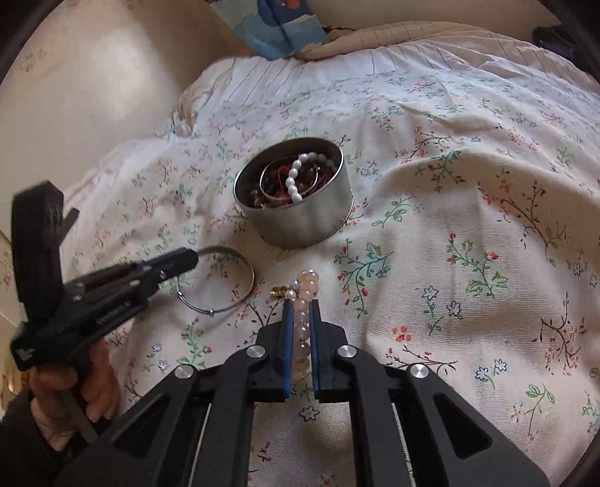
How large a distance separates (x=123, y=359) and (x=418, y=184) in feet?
1.00

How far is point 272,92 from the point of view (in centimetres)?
53.7

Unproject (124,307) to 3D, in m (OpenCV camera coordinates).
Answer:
(-0.104, 0.033, 0.104)

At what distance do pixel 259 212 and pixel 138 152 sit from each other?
1.763 feet

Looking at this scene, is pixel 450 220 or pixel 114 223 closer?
pixel 450 220

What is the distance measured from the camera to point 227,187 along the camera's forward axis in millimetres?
270

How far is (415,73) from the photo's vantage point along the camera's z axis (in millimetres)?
301

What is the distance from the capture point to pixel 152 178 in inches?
15.26

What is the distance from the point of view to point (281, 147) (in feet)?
0.71

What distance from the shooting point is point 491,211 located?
0.378 ft

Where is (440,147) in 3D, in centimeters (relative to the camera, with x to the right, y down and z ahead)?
(12.3, -9.2, 16.2)

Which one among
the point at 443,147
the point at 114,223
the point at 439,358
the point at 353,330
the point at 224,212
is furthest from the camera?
the point at 114,223

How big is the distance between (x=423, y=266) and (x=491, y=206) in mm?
69

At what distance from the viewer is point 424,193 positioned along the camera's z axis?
160 mm

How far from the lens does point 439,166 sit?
0.15 metres

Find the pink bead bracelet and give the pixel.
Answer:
(306, 292)

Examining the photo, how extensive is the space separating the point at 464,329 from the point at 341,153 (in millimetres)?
154

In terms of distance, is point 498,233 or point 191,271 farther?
point 191,271
